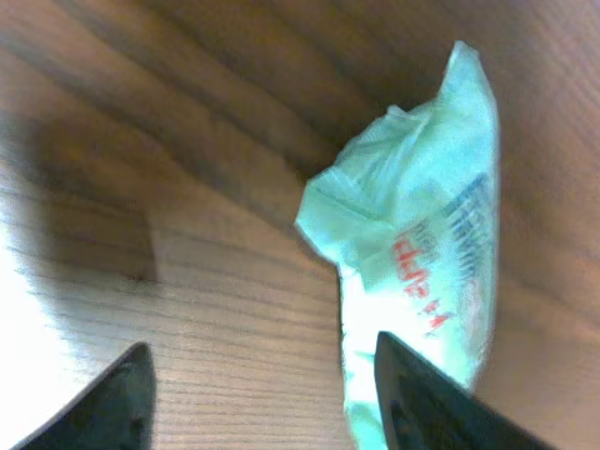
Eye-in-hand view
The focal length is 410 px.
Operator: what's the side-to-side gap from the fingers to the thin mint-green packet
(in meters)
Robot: right by 0.041
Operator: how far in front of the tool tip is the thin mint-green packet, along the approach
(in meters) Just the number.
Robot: 0.032
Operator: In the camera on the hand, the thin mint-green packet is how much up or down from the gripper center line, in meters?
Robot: up by 0.027
